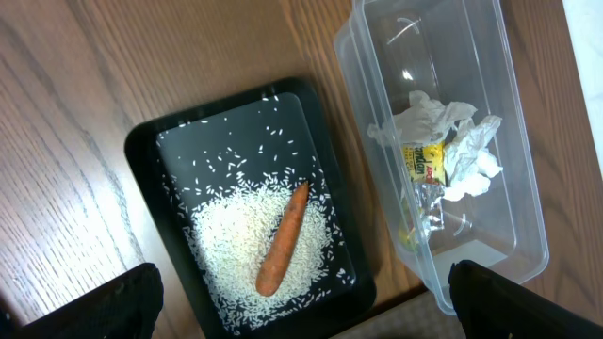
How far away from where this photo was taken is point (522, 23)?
1.284 ft

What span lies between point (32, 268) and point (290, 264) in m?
0.266

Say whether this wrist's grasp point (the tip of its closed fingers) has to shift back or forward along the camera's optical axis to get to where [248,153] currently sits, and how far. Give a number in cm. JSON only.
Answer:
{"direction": "forward", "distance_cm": 24.0}

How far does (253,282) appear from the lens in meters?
0.352

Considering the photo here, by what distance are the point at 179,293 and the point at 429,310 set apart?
0.321 m

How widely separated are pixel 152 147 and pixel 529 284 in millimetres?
540

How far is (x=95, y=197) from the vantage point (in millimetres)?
311

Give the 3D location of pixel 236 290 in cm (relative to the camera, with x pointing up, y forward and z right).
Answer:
(-13.8, 35.0, -7.6)

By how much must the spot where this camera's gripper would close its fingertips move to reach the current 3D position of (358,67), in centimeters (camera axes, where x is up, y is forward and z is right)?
(13.1, 19.4, 5.3)

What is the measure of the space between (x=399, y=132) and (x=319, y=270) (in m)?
0.187

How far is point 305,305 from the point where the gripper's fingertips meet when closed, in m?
0.306

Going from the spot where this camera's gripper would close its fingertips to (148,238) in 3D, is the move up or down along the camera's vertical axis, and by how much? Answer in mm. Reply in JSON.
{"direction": "down", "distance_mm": 40}

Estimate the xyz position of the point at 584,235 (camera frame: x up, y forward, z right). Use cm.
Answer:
(-9.9, 45.5, 42.3)

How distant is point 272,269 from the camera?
0.329m

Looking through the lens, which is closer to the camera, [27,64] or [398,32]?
[27,64]

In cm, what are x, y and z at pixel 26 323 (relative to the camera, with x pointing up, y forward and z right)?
(-15.9, 31.4, -28.6)

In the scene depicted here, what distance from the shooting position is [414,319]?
1.337 feet

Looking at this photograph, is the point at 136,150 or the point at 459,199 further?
the point at 459,199

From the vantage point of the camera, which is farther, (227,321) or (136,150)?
(227,321)

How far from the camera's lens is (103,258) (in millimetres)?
320

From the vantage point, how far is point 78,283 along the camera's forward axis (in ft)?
1.045

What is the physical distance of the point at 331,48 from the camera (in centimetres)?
34.3

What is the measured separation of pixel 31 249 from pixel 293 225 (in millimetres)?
266

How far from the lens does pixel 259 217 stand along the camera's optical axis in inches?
13.56

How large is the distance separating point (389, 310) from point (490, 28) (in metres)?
0.340
